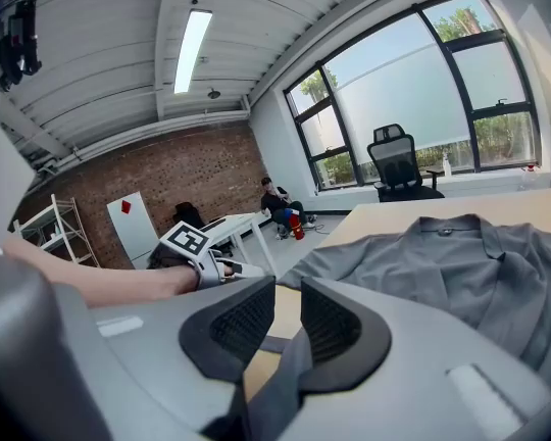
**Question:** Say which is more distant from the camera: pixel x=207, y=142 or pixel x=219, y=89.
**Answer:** Pixel x=207, y=142

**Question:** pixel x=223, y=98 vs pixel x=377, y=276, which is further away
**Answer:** Pixel x=223, y=98

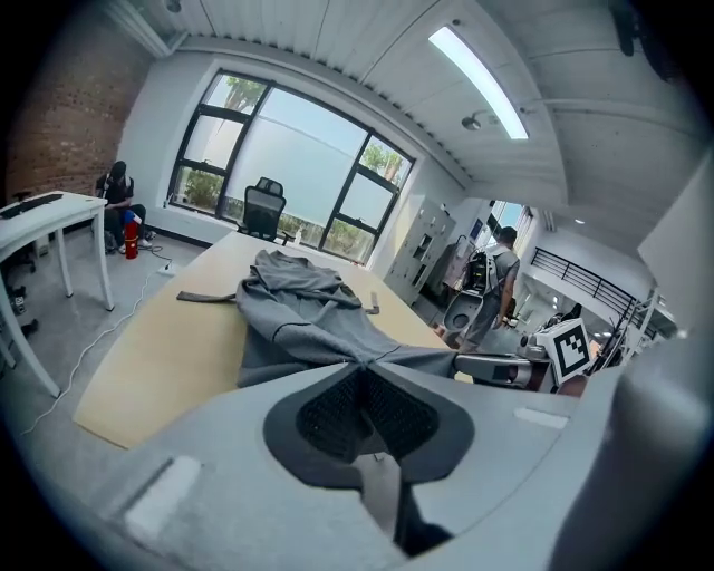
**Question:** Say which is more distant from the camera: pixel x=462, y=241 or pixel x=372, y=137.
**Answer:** Pixel x=462, y=241

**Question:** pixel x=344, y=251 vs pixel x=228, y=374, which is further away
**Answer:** Pixel x=344, y=251

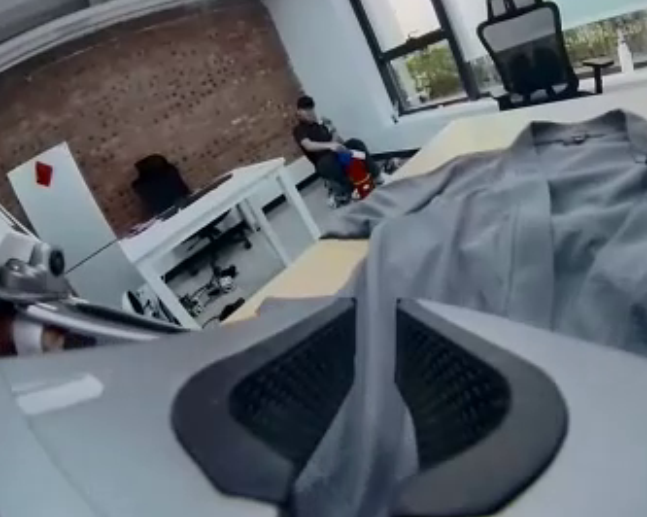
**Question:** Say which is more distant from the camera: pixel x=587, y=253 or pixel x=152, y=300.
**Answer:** Pixel x=152, y=300

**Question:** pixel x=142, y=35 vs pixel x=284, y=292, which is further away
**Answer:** Pixel x=142, y=35

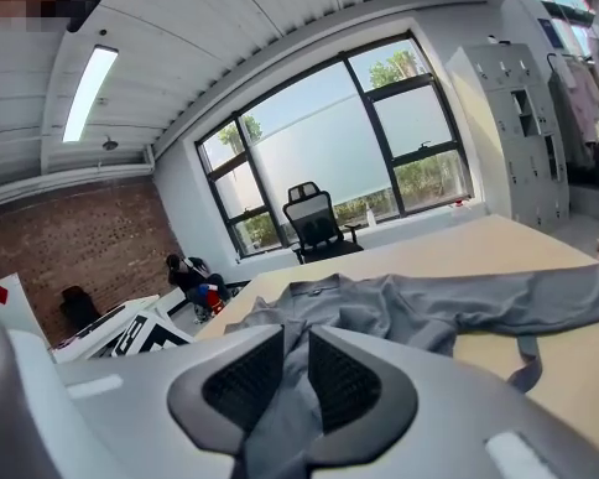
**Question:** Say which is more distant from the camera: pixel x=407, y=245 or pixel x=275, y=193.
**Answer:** Pixel x=275, y=193

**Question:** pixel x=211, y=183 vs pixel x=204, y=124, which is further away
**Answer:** Pixel x=211, y=183

